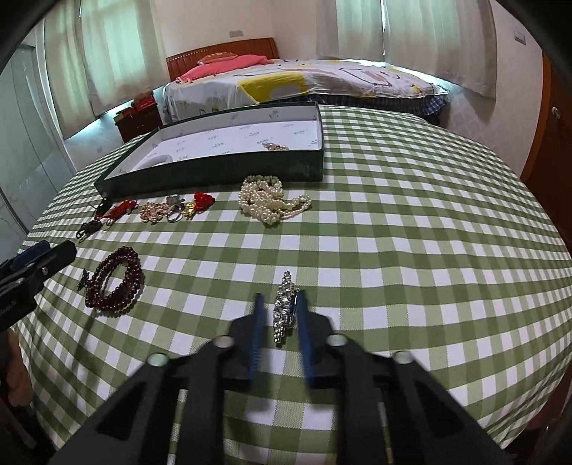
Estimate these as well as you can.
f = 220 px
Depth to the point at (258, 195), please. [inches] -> 7.4in
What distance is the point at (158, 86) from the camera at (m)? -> 1.604m
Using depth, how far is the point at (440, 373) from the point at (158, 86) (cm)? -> 269.8cm
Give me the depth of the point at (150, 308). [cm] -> 13.6cm
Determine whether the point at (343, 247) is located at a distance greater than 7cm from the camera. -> yes
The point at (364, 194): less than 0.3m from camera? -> yes
